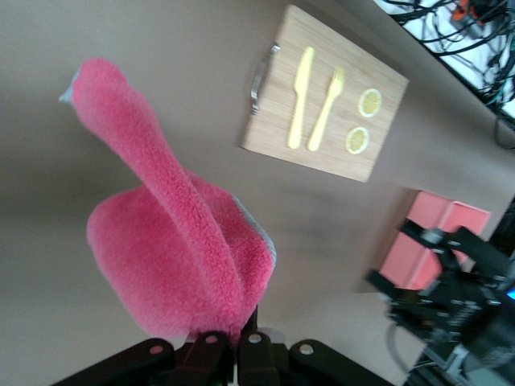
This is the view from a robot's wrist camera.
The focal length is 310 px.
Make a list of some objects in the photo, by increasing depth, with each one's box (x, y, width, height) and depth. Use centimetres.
1. yellow knife: [288, 47, 27, 102], 50.7 cm
2. wooden cutting board: [242, 6, 166, 176], 51.9 cm
3. yellow fork: [307, 67, 37, 84], 54.9 cm
4. lemon slice: [358, 88, 24, 29], 60.4 cm
5. lemon slice: [345, 127, 24, 27], 62.5 cm
6. pink box: [380, 191, 110, 99], 80.6 cm

